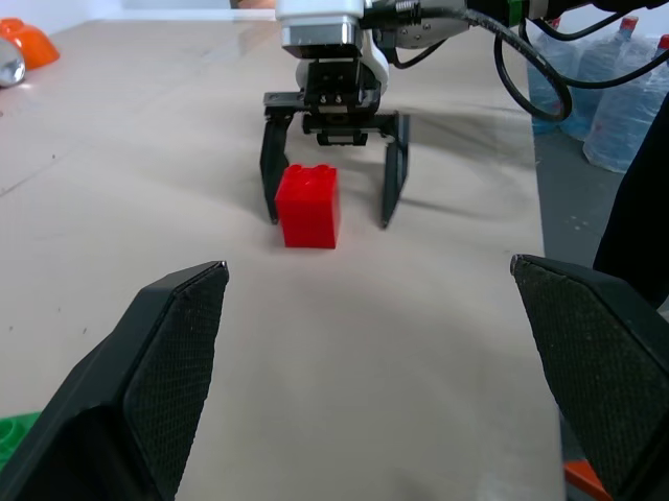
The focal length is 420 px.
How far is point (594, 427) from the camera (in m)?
0.071
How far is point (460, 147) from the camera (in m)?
0.328
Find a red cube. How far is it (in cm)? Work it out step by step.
Pixel: (307, 195)
Edge pixels: (307, 168), (307, 246)
Span in pixels = 246 - 168 = 78 px
Physical span ≈ 4.5 cm
Distance from the camera = focal length × physical span / span in pixels = 420 × 4.5 / 78 = 24.2 cm
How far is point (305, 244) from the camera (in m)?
0.242
